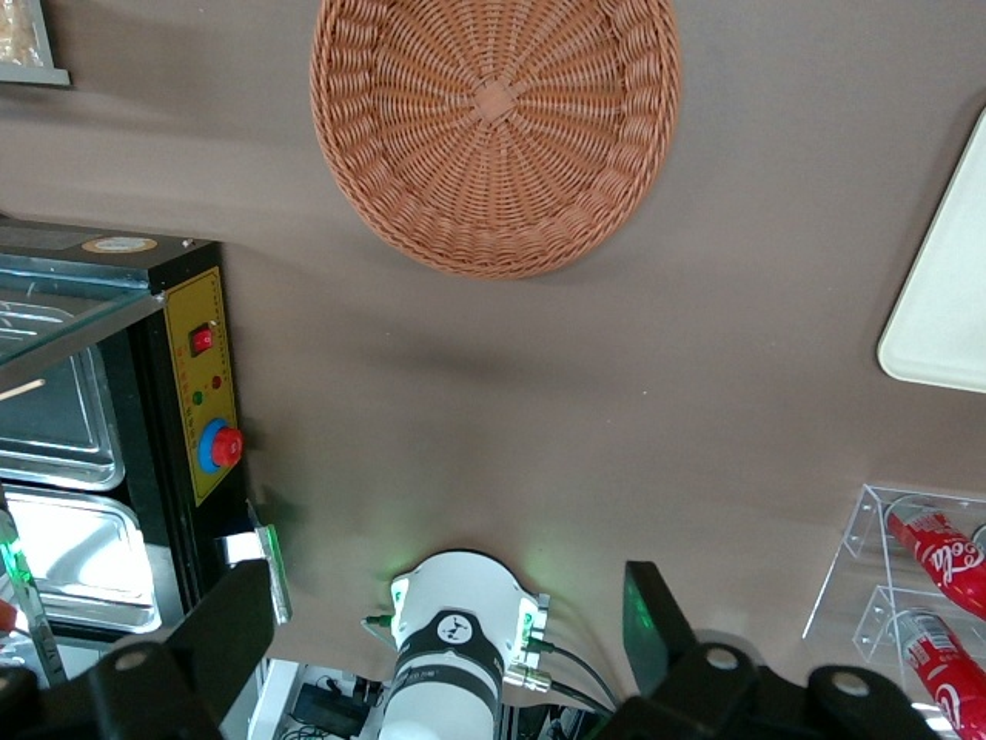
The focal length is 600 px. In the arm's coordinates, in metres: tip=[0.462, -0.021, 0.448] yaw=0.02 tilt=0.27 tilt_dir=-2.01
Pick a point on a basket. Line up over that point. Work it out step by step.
Basket: pixel (493, 130)
Going straight down, the gripper lands at: (534, 259)
Error right in the image ≈ -0.039 m
Error up in the image ≈ 0.106 m
Image right, in the arm's axes = (cos(yaw), sin(yaw)) = (cos(0.02), sin(0.02)) = (1.000, 0.020)
Image up, in the arm's axes = (-sin(yaw), cos(yaw)) = (-0.020, 1.000)
Move = error right × image right + error up × image up = -0.039 × (1.000, 0.020) + 0.106 × (-0.020, 1.000) = (-0.041, 0.105) m
Goal = tip + move = (0.462, -0.021) + (-0.041, 0.105) = (0.421, 0.084) m
Distance to move = √((-0.041)² + 0.105²) = 0.113 m
Lined up before moving (within 0.02 m)? 0.113 ≥ 0.02, so no
